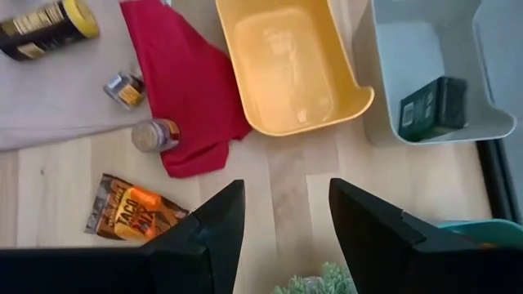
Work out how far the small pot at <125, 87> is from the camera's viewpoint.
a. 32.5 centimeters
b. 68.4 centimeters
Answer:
a.
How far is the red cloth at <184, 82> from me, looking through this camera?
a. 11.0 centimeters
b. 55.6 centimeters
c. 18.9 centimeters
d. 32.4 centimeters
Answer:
d.
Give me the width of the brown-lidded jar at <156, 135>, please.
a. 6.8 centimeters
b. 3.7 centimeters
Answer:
b.
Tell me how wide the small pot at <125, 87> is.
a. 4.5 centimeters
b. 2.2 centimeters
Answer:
a.
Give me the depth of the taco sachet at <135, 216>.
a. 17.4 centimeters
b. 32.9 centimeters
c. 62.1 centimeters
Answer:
b.
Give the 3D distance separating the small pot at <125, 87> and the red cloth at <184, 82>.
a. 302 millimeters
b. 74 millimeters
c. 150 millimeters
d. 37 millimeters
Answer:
b.
